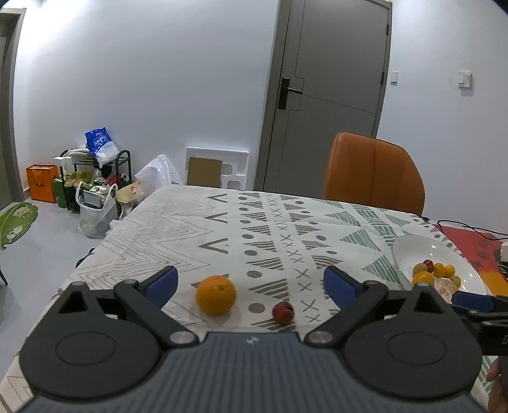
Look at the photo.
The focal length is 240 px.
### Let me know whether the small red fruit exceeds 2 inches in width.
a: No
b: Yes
a

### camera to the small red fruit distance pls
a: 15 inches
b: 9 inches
b

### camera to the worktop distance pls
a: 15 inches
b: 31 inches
a

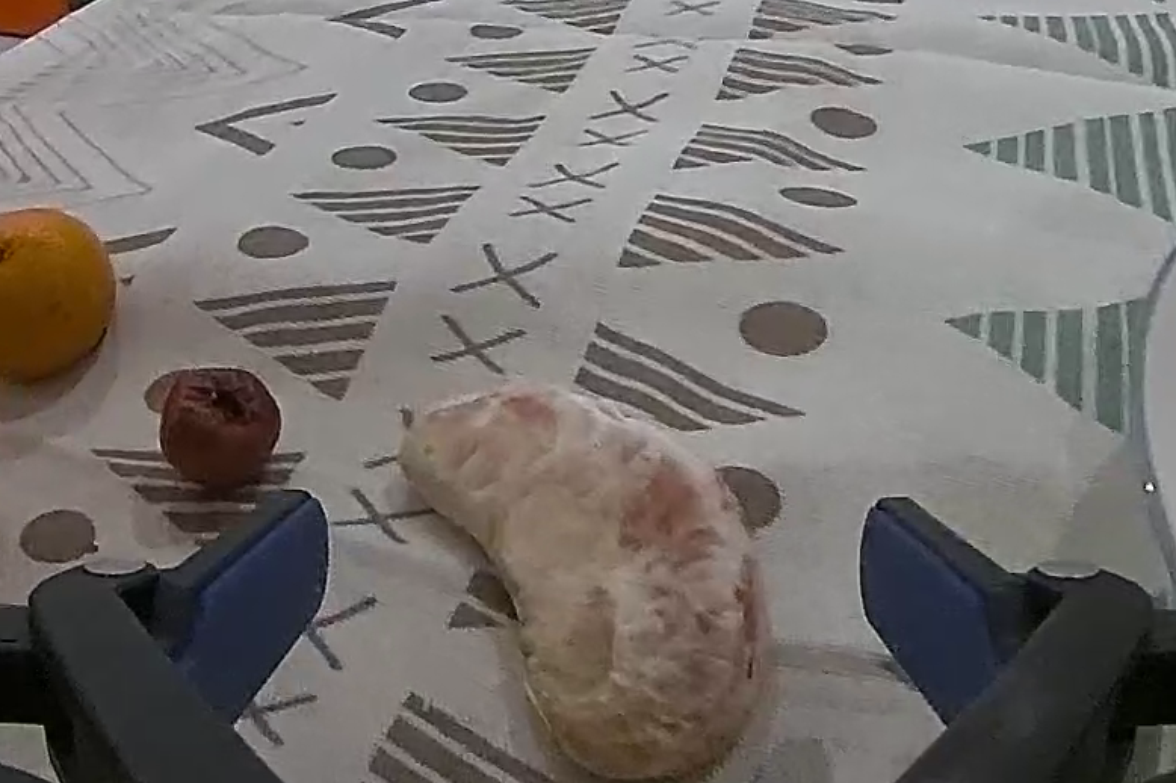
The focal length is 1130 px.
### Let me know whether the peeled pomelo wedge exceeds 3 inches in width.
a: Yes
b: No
b

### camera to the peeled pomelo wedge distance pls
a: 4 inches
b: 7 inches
b

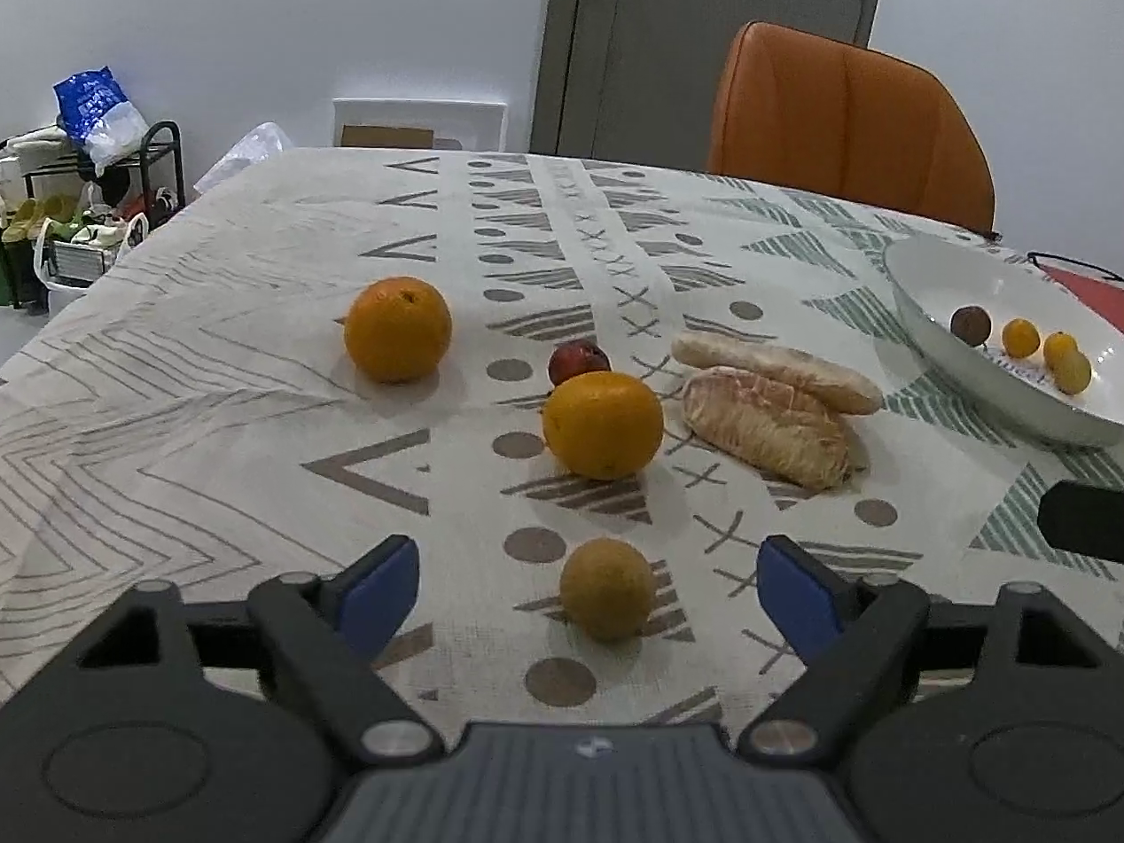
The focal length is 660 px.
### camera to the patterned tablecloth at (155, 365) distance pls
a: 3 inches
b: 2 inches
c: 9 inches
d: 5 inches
c

